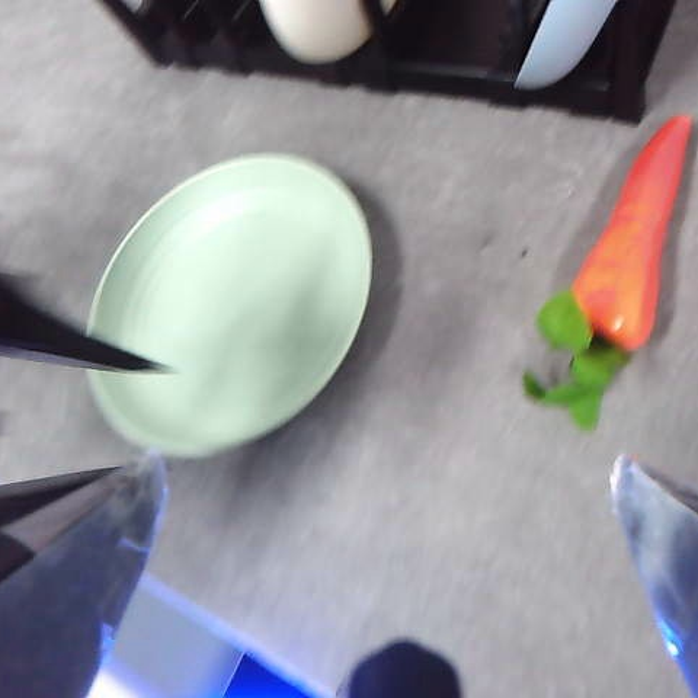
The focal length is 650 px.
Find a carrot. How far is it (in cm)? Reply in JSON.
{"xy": [617, 287], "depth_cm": 31.5}
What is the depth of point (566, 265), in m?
0.368
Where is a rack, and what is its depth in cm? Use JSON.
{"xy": [448, 47], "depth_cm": 44.2}
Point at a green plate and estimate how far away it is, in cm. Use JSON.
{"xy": [234, 284], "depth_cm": 44.2}
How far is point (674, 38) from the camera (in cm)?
39.6
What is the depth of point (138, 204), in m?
0.502
